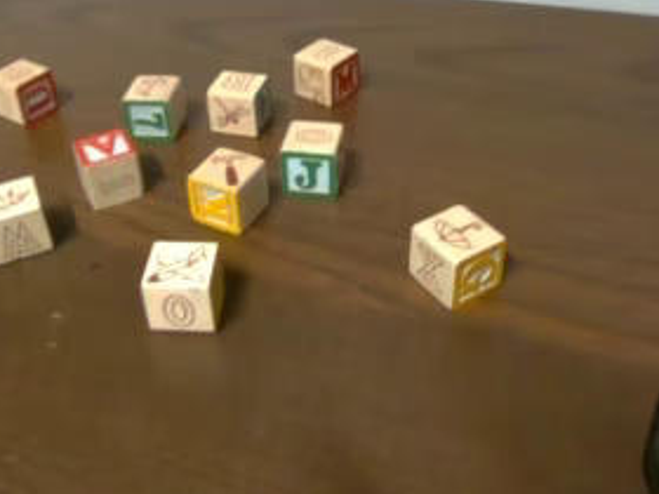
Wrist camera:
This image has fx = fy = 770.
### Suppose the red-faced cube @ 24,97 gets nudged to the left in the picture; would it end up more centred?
no

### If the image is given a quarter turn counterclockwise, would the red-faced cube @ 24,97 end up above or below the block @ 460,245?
below

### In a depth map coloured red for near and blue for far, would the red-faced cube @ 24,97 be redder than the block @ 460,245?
no

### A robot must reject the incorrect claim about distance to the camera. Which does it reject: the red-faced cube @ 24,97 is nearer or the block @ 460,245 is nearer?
the red-faced cube is nearer

